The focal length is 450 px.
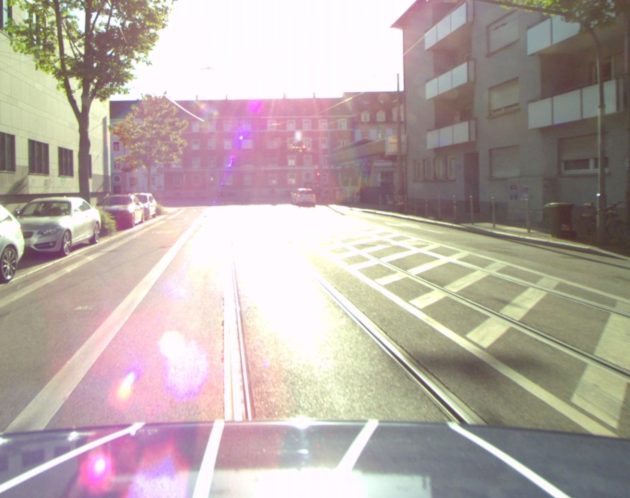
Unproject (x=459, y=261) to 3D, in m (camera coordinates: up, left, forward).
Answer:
(-0.19, -2.97, 10.90)

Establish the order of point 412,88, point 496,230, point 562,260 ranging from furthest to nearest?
point 412,88
point 496,230
point 562,260

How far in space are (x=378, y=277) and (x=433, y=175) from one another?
20.7m

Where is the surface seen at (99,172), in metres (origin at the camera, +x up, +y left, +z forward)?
(5.45, 15.71, 30.15)

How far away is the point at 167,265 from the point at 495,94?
18.1 metres

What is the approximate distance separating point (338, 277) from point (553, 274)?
13.2 feet

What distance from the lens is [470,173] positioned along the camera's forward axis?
24794mm

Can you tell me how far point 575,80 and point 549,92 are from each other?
1.05 metres

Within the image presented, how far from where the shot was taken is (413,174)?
3094 centimetres

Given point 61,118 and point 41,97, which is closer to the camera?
point 41,97

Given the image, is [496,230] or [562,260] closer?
[562,260]

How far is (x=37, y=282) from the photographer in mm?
7900

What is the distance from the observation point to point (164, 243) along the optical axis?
1358 centimetres

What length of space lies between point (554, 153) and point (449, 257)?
974cm

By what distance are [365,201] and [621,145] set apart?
26.4 meters

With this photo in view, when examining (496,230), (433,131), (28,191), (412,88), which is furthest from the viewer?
(412,88)

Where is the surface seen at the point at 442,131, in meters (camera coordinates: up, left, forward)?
(6.45, -6.50, 25.85)

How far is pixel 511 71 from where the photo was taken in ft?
67.2

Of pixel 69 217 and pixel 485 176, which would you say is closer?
pixel 69 217

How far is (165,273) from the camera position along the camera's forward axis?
29.1ft

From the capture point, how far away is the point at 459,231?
17977mm

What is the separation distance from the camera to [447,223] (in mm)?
20922

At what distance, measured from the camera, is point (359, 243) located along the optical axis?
552 inches
